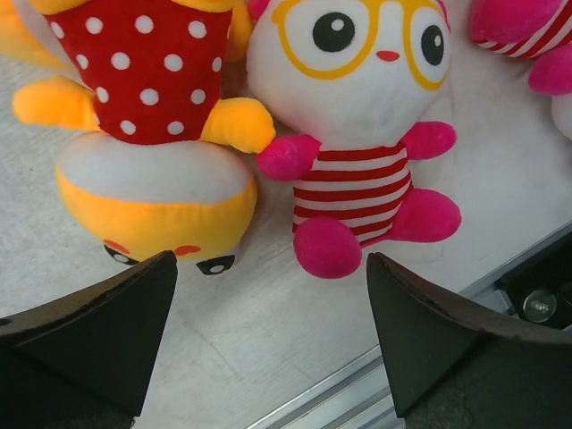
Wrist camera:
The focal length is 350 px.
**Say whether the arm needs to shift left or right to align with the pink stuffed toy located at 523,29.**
right

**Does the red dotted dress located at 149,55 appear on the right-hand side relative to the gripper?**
no

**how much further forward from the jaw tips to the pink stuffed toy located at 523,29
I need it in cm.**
14.8

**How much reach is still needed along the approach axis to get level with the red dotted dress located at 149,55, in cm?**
8.1

